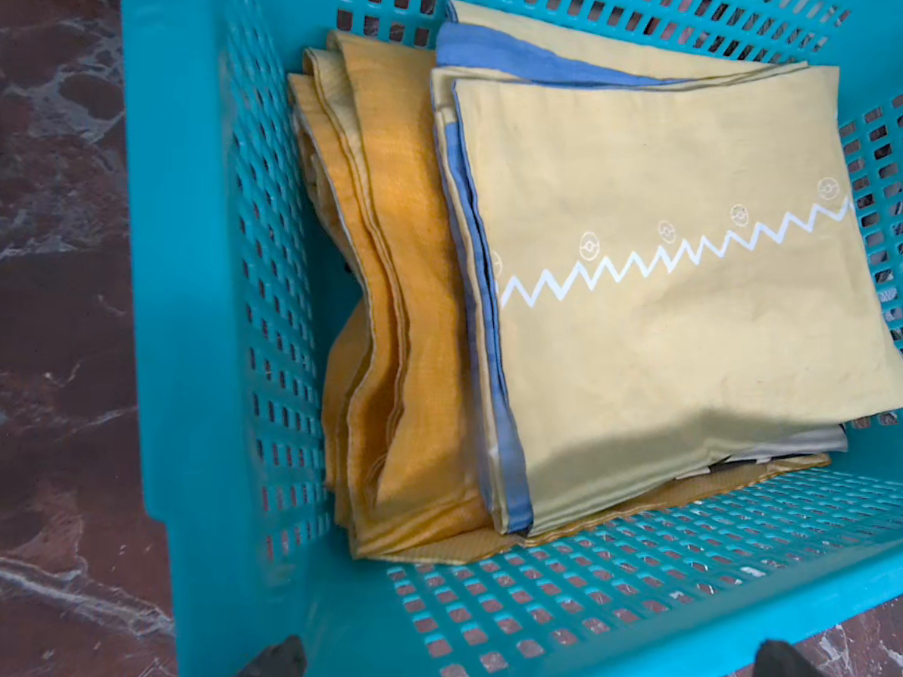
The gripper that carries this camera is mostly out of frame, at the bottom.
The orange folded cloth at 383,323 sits 7.2 inches from the camera.
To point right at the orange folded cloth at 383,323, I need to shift 2.0 inches left and 0.9 inches up.
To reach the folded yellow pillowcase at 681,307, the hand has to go right.
